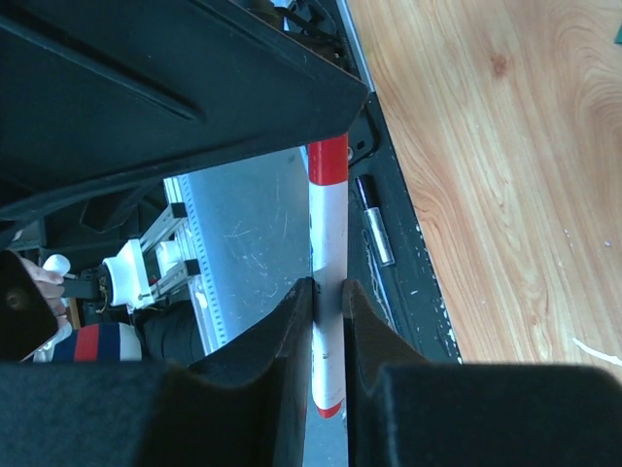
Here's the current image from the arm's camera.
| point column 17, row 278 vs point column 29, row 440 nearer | point column 29, row 440 |
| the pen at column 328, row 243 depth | 134 millimetres |
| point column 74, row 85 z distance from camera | 88 millimetres |
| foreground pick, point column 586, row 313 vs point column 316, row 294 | point column 316, row 294 |
